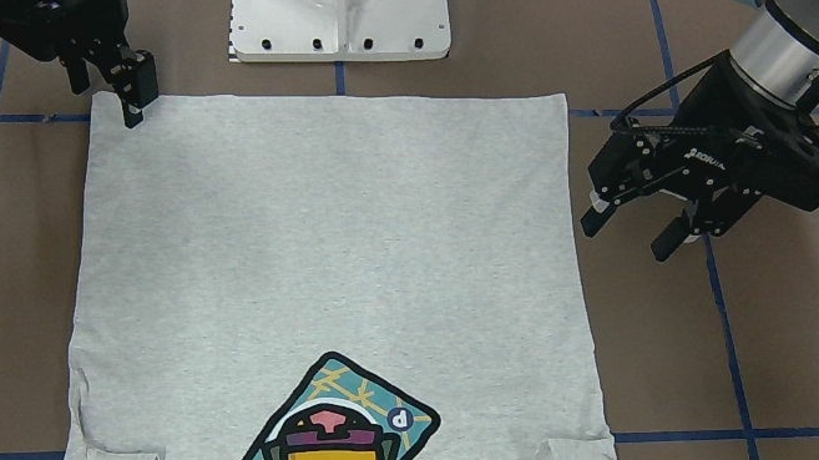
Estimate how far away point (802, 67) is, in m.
0.597
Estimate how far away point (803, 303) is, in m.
0.925
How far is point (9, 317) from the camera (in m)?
0.879
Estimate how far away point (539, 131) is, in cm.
100.5
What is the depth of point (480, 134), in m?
0.993
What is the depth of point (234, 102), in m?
0.998
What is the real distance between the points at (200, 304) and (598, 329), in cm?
41.5
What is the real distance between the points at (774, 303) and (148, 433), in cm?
66.2
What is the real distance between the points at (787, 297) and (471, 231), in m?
0.345
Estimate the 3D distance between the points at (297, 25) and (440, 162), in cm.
25.3
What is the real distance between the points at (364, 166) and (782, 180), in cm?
49.2
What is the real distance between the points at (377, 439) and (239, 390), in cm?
14.4
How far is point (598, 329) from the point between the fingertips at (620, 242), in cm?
16.5
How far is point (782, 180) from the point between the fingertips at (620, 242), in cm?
18.0
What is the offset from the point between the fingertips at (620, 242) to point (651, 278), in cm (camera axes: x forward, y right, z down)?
17.3, 7.7, 2.1
